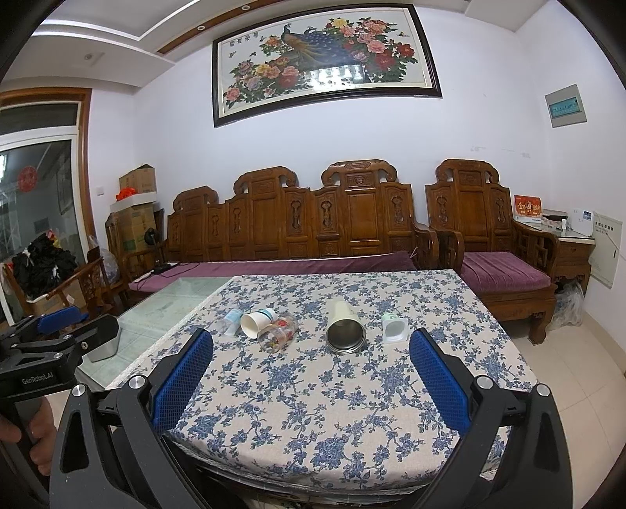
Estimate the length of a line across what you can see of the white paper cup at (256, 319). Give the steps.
Physical size ≈ 9.8 cm
Edges: (244, 332), (269, 308)
Apparent size = √((269 - 244)² + (332 - 308)²) = 35 px
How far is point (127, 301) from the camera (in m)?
1.61
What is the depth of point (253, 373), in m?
0.49
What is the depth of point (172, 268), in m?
1.81
